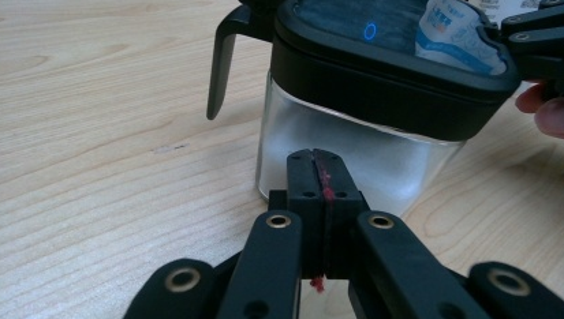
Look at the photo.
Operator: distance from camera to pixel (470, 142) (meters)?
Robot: That's 0.205 m.
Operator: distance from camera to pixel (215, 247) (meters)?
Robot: That's 0.128 m.
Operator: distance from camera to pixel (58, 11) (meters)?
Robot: That's 0.236 m.
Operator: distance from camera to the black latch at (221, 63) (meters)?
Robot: That's 0.125 m.
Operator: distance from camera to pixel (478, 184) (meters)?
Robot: That's 0.178 m.
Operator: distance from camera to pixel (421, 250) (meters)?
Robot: That's 0.062 m.
